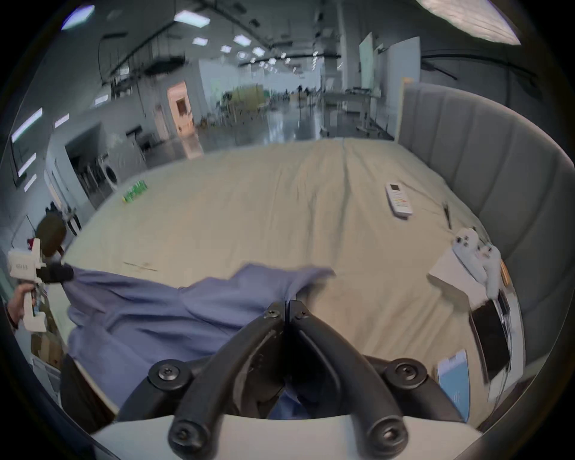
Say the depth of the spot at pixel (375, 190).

0.43m

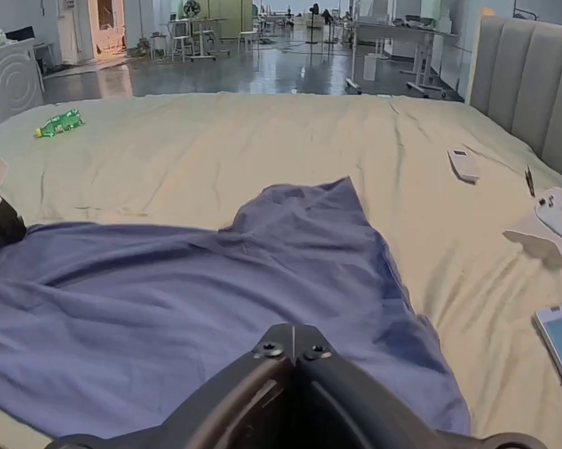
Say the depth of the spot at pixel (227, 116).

0.86m

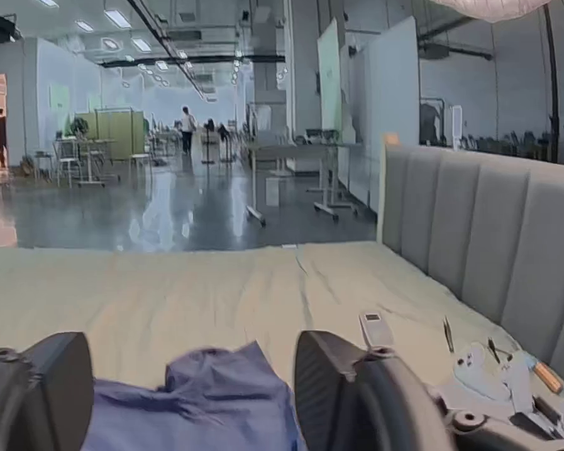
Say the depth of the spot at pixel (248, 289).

0.93m

